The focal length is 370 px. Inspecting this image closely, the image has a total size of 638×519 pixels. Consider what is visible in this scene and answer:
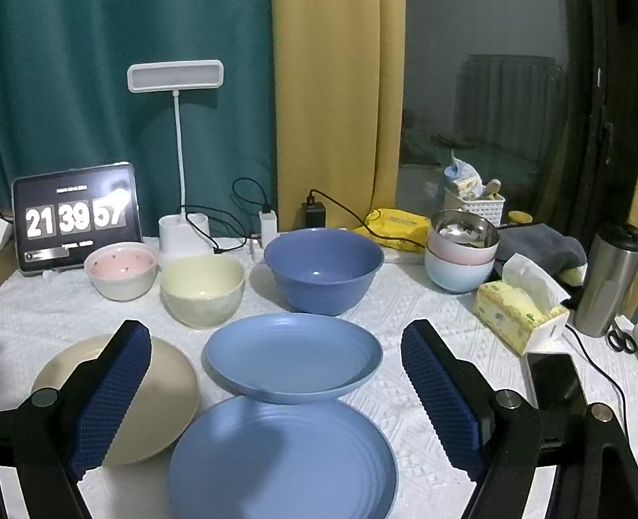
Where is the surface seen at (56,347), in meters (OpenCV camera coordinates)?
(-0.342, 0.128, 0.385)

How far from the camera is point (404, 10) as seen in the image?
496 mm

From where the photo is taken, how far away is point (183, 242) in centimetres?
61.5

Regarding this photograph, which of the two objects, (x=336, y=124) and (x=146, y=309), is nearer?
(x=146, y=309)

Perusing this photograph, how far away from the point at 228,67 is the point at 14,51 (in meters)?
0.431

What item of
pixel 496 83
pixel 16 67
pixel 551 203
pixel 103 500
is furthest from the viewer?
pixel 551 203

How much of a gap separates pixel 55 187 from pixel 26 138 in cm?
14.2

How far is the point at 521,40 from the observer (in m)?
0.982

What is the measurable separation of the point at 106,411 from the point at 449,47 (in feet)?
3.845

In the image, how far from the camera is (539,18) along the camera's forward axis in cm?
93.8

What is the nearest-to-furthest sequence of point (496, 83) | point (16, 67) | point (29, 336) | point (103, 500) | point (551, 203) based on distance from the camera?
point (103, 500), point (29, 336), point (16, 67), point (496, 83), point (551, 203)

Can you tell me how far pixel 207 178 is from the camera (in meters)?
0.635

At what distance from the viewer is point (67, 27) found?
43.6cm

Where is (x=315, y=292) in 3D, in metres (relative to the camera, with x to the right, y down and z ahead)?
(-0.004, 0.041, 0.454)

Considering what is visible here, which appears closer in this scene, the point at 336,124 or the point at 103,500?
the point at 103,500

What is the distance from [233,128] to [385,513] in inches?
24.29

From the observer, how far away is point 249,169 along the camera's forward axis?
2.207 ft

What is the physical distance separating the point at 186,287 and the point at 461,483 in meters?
0.437

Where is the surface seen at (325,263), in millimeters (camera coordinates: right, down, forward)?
(10, 7, 575)

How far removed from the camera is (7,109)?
480 mm

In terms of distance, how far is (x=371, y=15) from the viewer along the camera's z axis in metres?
0.488

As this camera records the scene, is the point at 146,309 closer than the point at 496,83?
Yes

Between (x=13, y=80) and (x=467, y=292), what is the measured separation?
90.0 cm
